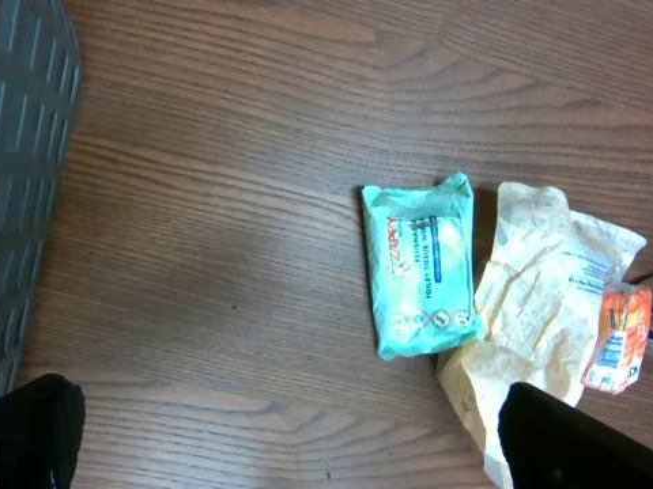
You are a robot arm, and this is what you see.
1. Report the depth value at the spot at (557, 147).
14.0 inches
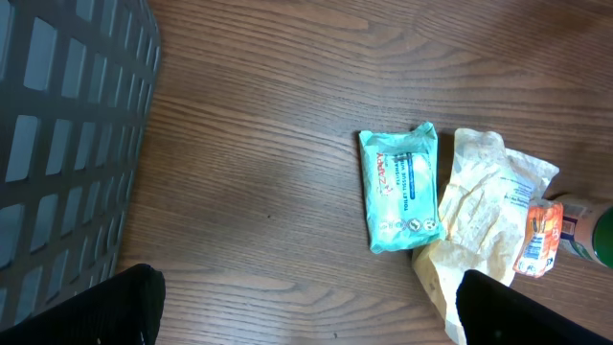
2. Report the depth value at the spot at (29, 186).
5.4 inches
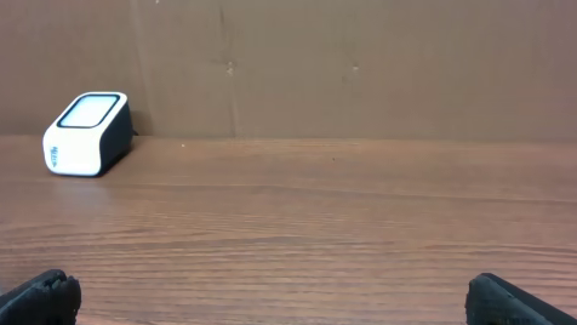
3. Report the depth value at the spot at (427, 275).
14.2 inches
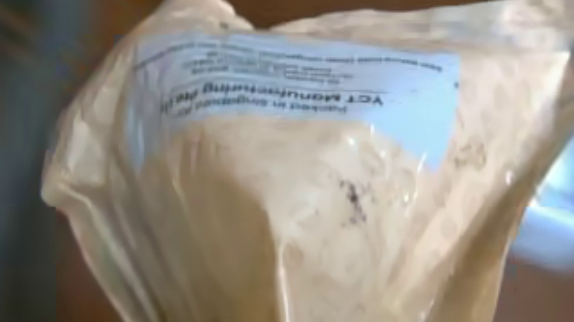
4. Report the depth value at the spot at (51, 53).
9.8 inches
